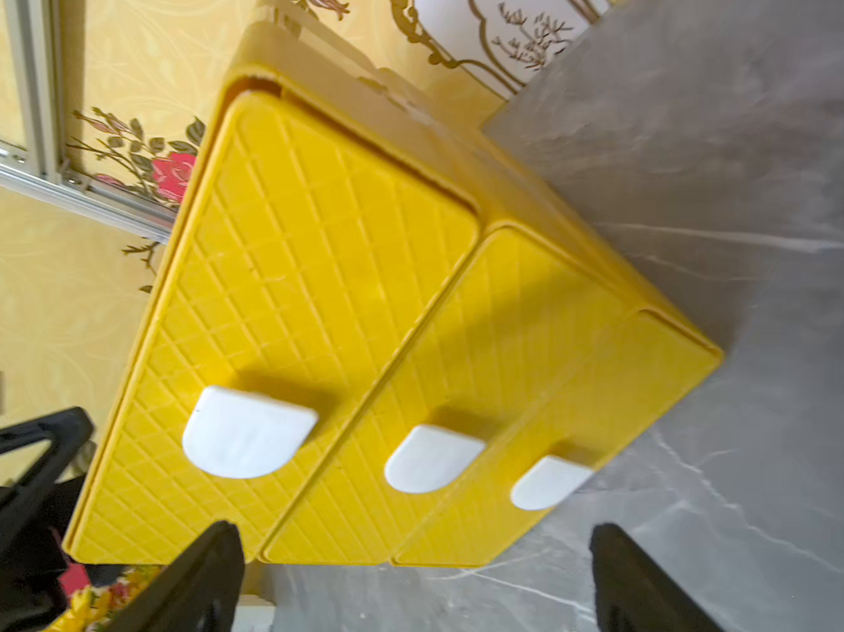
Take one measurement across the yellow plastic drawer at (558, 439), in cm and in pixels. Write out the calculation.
Real span ≈ 17.7 cm
Opposite edges: (414, 565), (681, 333)
Apparent span = √((681 − 414)² + (565 − 333)²) = 354 px
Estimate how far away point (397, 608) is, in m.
0.324
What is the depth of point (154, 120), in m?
0.526
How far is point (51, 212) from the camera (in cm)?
63.5
